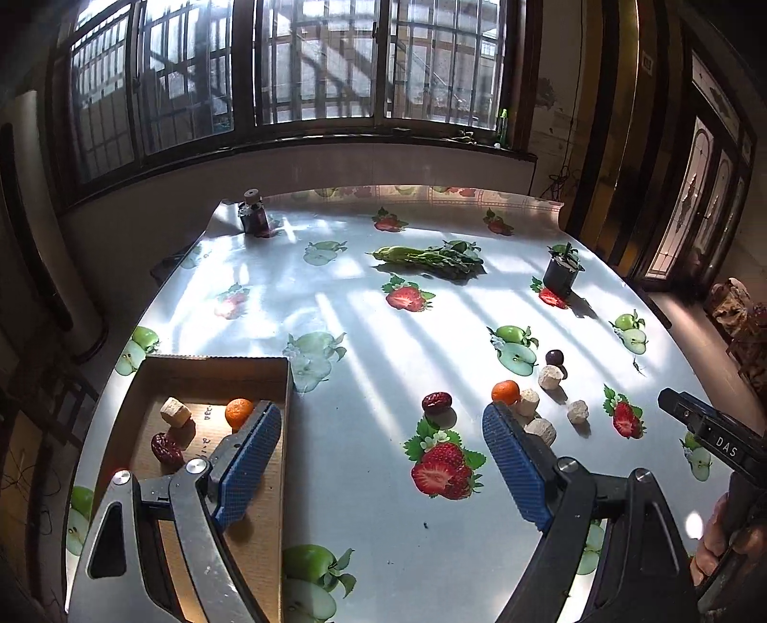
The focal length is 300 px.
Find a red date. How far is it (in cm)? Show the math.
Pixel: (437, 401)
Edge pixels: (421, 406), (451, 398)
Size in pixels = sqrt((451 - 421)^2 + (406 - 398)^2) = 31 px
Physical size ≈ 3.2 cm
Depth = focal length * physical size / size in pixels = 300 * 3.2 / 31 = 31.0 cm
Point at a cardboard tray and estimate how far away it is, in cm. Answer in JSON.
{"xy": [203, 384], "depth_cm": 29.6}
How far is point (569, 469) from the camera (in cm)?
6.6
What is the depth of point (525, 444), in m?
0.082
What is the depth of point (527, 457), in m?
0.076
